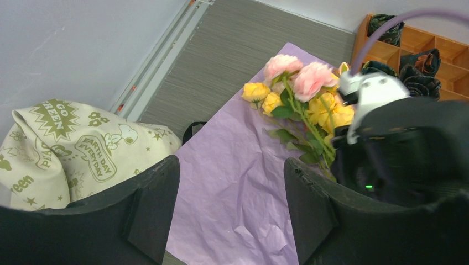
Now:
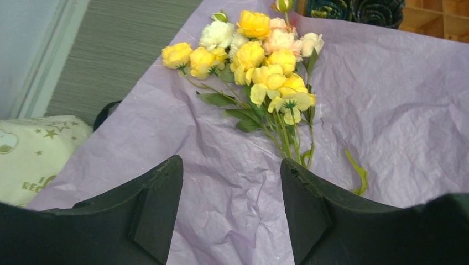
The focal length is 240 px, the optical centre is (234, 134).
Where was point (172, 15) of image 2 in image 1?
[249, 64]
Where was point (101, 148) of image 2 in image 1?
[189, 155]
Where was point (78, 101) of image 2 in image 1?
[167, 116]
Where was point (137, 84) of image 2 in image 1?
[218, 111]
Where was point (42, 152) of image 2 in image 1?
[150, 148]
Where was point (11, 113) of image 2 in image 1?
hidden
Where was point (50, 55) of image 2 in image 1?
[147, 78]
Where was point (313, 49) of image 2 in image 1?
hidden
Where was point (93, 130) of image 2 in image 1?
[182, 140]
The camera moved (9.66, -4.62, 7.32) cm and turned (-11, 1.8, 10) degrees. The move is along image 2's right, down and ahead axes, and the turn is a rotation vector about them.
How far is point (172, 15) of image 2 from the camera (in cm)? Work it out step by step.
Same point in image 1: (249, 64)
Lens distortion: small
With the camera's turn undone = (249, 64) rotated by (11, -1.8, -10) degrees = (225, 10)
Parallax in x = 225 - 172 = 53 px
Pixels from centre = 225 - 234 = -9 px
Depth = (focal length · move right - pixels from centre · move ahead) / parallax = (240 · 9.66 - (-9) · 7.32) / 53 = (2318.4 - (-65.88)) / 53 = 2384.28 / 53 = 45.0 cm
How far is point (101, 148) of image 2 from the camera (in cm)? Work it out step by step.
Same point in image 1: (189, 155)
Lens distortion: small
With the camera's turn undone = (189, 155) rotated by (11, -1.8, -10) degrees = (182, 117)
Parallax in x = 182 - 101 = 81 px
Pixels from centre = 182 - 234 = -52 px
Depth = (focal length · move right - pixels from centre · move ahead) / parallax = (240 · 9.66 - (-52) · 7.32) / 81 = (2318.4 - (-380.64)) / 81 = 2699.04 / 81 = 33.3 cm
